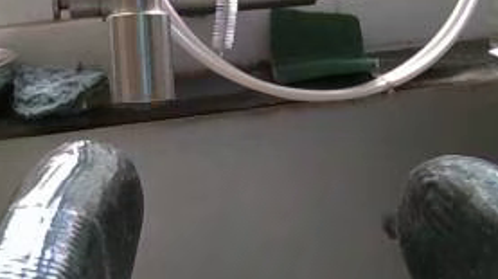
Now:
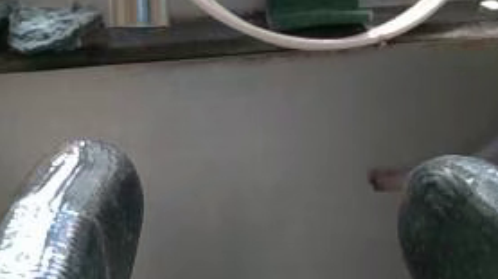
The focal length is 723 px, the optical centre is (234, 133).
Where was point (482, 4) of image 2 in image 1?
[491, 51]
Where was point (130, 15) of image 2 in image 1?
[134, 88]
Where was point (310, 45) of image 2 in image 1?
[316, 97]
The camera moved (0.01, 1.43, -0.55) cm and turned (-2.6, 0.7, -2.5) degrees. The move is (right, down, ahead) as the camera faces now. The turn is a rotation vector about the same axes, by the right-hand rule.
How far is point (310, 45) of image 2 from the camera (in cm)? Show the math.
Match in image 1: (316, 97)
Lens distortion: small
Without the rotation = (316, 97) rotated by (2.6, -0.7, 2.5) degrees = (310, 68)
Shift in y = 68 − 45 = 23 px
Pixels from centre = 68 − 133 = -65 px
Depth = (focal length × move down − pixels from centre × move ahead) / shift = (723 × 1.43 − (-65) × (-0.55)) / 23 = (1033.89 − 35.75) / 23 = 998.14 / 23 = 43.4 cm
